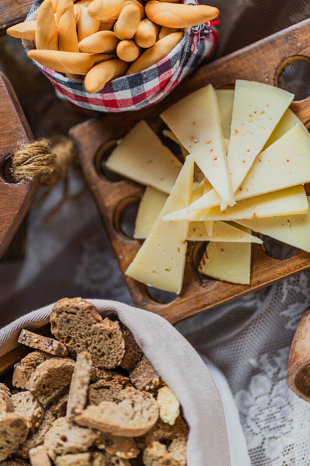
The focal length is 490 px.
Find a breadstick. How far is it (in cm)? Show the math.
Location: (68, 60)
Edge pixels: (28, 55), (114, 57)
Apparent span = √((114 - 28)² + (57 - 55)²) = 86 px
Physical span ≈ 7.0 cm
Distance = focal length · physical span / apparent span = 490 · 7.0 / 86 = 39.9 cm
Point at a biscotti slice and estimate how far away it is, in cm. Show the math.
Location: (122, 414)
Edge pixels: (75, 421), (157, 409)
Apparent span = √((157 - 75)² + (421 - 409)²) = 83 px
Physical span ≈ 6.5 cm
Distance = focal length · physical span / apparent span = 490 · 6.5 / 83 = 38.4 cm
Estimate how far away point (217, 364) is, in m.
0.57
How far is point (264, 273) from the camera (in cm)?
50.8
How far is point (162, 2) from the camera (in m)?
0.41
